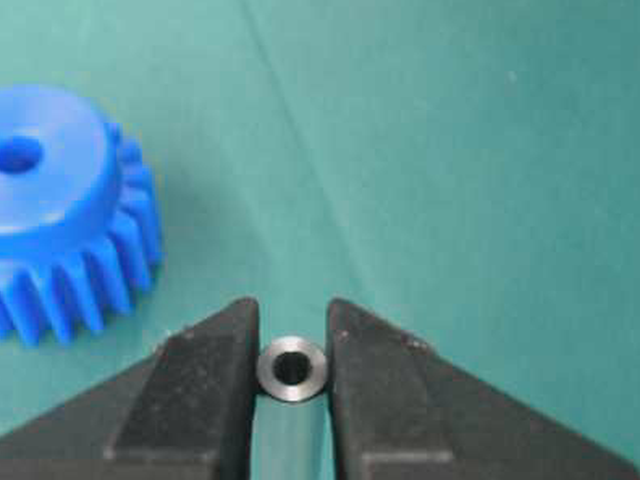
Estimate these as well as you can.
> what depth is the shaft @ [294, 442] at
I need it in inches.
5.9
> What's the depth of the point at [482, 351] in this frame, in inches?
11.3
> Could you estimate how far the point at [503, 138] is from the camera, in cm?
33.3
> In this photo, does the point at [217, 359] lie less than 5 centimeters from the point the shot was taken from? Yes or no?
No.
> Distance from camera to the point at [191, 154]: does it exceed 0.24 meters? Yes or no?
Yes.
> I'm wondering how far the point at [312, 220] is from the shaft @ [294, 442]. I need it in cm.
16.7
